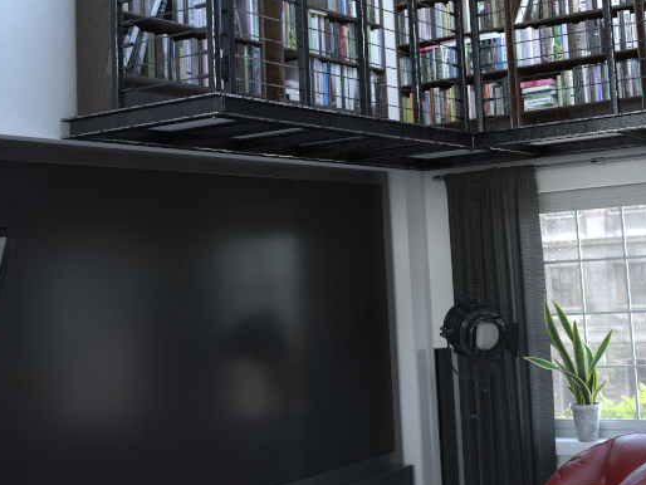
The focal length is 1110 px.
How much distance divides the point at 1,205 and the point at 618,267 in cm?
387

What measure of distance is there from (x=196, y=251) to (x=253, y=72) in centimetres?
101

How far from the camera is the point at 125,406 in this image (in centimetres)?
567

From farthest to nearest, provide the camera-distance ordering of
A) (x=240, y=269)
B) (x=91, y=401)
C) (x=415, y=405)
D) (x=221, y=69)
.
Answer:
(x=415, y=405) > (x=240, y=269) > (x=91, y=401) > (x=221, y=69)

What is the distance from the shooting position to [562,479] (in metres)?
6.63

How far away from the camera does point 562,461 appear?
7203mm

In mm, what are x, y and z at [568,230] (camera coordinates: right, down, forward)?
(1626, -72, 7305)

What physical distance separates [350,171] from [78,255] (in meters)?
2.30

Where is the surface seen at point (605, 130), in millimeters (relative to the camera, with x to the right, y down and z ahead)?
(1556, -613, 6018)

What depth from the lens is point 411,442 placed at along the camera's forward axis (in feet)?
24.9

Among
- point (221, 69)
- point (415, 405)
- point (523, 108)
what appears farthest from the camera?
point (415, 405)

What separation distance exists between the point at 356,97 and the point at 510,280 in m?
1.64

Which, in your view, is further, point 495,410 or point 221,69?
point 495,410

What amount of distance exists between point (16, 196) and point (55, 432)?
1.08 m

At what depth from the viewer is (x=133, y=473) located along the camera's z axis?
570 centimetres

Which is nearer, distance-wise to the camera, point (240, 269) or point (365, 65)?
point (365, 65)

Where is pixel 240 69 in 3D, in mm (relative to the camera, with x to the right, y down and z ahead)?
(-433, -909, 5883)

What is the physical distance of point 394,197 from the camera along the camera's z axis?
7.66 metres

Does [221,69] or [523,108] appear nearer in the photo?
[221,69]

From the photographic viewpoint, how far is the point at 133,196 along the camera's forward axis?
18.9 ft

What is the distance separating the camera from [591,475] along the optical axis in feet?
21.7

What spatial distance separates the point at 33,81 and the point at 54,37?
253mm

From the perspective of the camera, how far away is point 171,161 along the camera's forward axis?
599 cm
